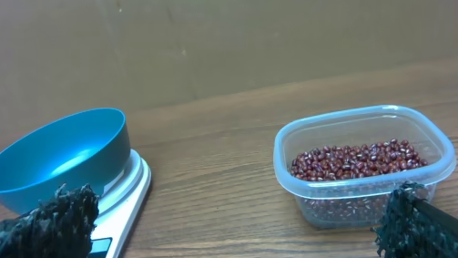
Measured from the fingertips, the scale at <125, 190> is 0.316 m away.
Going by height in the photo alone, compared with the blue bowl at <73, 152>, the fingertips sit lower.
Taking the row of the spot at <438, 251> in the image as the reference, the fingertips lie above it.
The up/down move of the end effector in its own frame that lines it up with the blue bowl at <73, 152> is 0.186 m down.
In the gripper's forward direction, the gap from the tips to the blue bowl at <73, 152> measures 0.285 m.
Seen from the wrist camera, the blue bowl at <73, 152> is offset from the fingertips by 0.253 m to the left.
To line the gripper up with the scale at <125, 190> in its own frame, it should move 0.147 m to the left and 0.187 m down.
